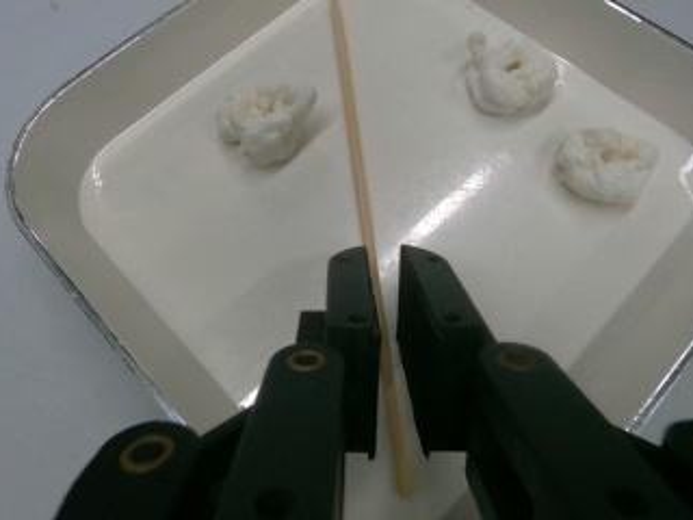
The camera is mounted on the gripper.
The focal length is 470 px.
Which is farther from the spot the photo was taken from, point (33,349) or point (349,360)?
point (33,349)
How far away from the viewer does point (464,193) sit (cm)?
12.6
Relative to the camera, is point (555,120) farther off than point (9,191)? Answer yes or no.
Yes.
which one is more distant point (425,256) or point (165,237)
point (165,237)
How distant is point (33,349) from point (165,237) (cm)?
4.2
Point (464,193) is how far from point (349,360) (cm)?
6.9
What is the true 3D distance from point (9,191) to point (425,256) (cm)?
9.8
